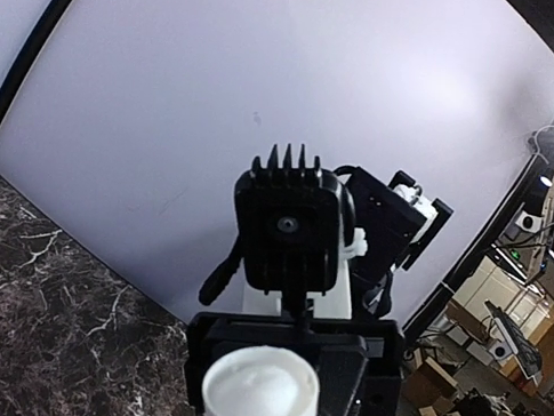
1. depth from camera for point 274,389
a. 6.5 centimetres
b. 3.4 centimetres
a
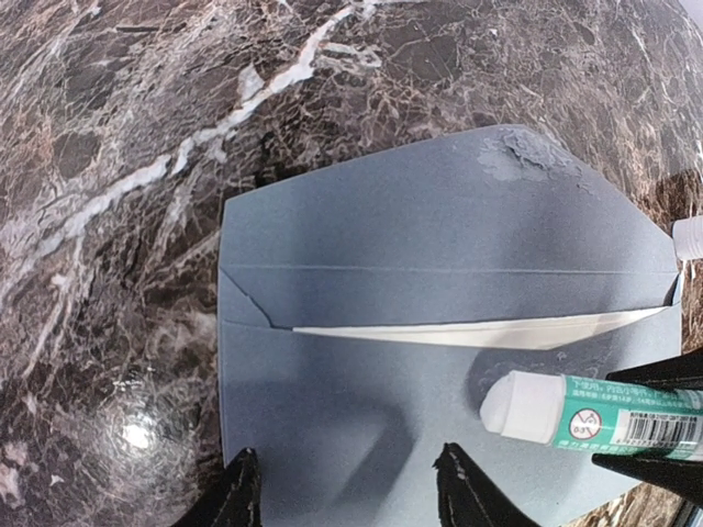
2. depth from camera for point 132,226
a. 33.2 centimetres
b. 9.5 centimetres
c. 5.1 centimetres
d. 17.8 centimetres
b
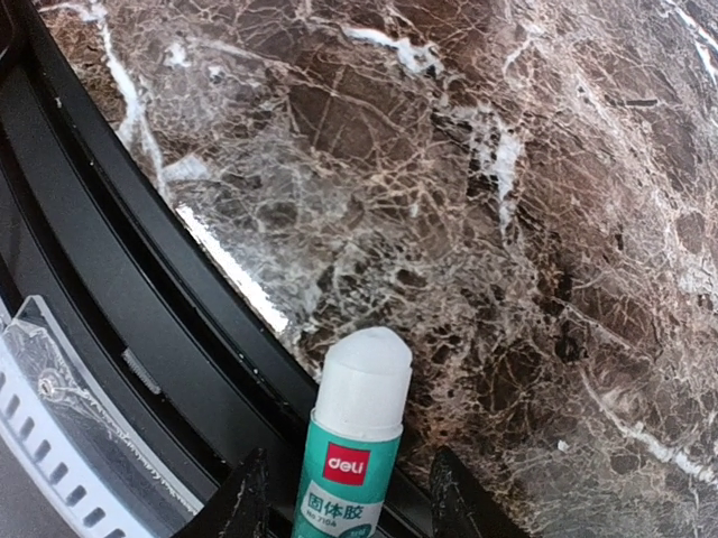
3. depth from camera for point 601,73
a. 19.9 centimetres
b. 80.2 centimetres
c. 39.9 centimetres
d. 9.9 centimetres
d
